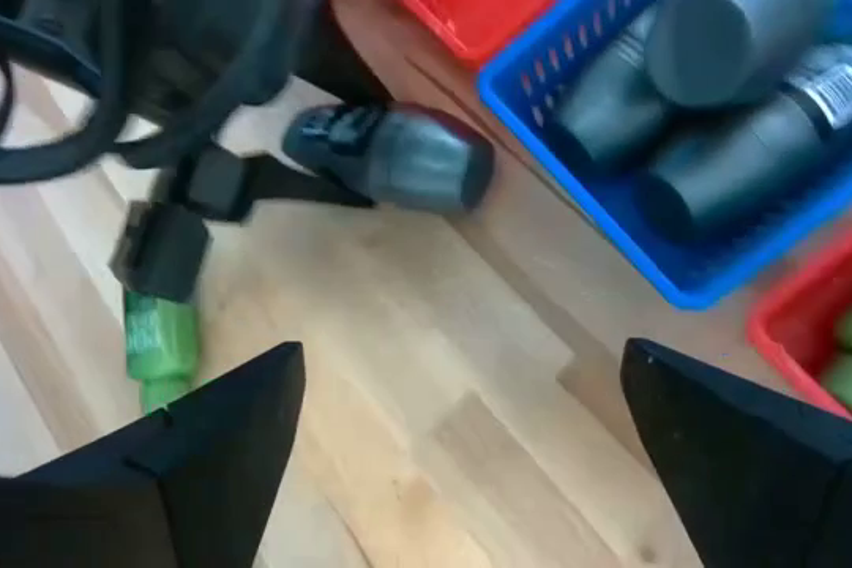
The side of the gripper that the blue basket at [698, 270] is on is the right.
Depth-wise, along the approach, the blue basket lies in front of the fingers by 0.067 m.
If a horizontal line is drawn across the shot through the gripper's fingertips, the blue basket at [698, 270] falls above it.
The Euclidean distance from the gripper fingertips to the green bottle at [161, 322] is 0.210 m.
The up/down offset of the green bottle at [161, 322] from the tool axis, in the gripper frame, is 0.055 m down.
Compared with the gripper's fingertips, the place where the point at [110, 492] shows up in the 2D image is lower.
